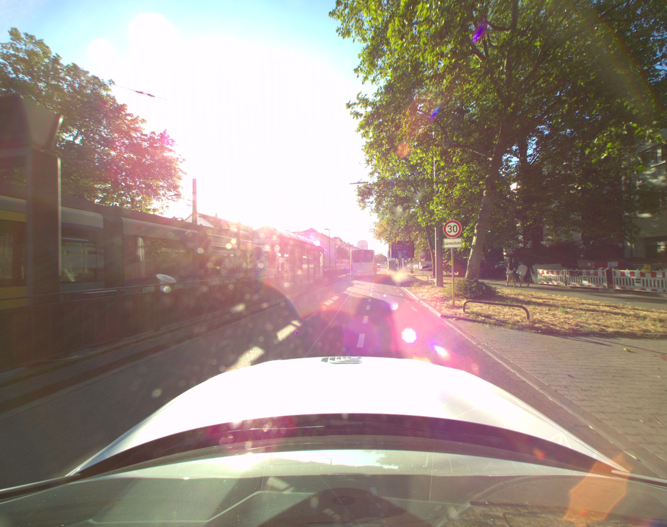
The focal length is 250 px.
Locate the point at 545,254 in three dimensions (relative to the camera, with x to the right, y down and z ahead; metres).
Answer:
(15.11, -0.55, 18.19)

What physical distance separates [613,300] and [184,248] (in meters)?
16.5

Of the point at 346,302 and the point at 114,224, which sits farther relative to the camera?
the point at 346,302

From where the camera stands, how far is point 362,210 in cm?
2418

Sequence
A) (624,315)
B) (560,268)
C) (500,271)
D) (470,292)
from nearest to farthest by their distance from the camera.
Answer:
(624,315)
(470,292)
(560,268)
(500,271)

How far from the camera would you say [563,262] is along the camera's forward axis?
18.5 meters

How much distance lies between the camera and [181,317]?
18.4 ft

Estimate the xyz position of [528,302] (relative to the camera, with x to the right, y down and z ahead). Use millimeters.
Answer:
(6582, 1389, 8642)

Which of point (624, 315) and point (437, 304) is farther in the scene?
point (437, 304)

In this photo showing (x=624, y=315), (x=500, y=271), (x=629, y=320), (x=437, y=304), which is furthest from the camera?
(x=500, y=271)

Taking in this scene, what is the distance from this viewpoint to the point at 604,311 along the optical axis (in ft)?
22.3

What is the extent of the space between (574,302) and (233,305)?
1088 centimetres

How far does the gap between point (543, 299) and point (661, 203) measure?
15043 mm

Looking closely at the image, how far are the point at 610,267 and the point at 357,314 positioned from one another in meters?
15.5

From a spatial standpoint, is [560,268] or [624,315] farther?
[560,268]

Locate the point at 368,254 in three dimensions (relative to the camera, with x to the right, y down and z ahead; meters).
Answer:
(3.05, -0.77, 25.04)

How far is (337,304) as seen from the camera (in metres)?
9.64

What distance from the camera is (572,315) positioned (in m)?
6.30

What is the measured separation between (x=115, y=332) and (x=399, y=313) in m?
6.73

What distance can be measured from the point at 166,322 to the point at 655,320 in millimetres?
10874

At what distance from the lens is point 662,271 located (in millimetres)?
10511

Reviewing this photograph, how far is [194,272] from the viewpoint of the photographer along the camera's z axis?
31.8 feet

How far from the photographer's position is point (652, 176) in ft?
51.9
